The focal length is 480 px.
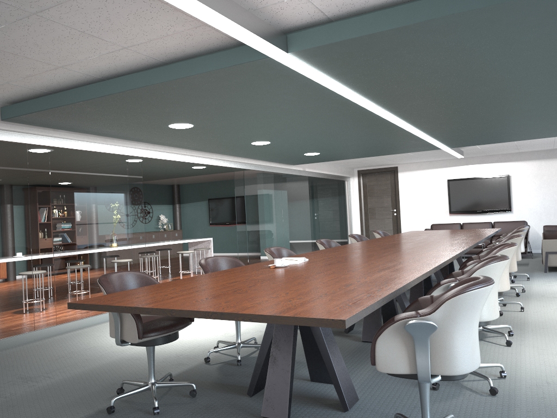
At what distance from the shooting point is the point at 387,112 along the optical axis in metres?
4.74

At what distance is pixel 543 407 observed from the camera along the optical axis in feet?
8.20

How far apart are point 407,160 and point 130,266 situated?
7386 millimetres

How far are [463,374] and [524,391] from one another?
107 centimetres

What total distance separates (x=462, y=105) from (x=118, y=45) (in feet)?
10.4

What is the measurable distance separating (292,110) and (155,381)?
2657 mm

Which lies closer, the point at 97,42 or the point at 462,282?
the point at 462,282

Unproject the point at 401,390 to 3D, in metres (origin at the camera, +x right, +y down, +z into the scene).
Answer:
(0.72, 1.07, 2.84)

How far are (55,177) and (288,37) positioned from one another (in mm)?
3120

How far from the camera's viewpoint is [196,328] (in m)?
4.75

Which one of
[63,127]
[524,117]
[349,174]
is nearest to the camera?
[63,127]

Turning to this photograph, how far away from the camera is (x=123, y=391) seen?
300cm

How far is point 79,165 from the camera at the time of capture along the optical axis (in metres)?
5.13

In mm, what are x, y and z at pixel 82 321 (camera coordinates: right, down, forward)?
(-2046, 1172, 5034)

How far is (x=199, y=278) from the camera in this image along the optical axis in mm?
2931

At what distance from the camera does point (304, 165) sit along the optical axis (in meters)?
9.78

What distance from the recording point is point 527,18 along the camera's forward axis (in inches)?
100.0

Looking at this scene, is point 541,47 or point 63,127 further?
point 63,127

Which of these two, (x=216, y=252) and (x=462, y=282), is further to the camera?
(x=216, y=252)

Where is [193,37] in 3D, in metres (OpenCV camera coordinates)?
(-0.53, -1.06, 2.99)

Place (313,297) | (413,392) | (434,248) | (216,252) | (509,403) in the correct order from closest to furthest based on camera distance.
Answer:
(313,297), (509,403), (413,392), (434,248), (216,252)

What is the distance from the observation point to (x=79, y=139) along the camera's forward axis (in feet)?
16.6

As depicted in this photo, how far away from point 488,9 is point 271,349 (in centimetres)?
208
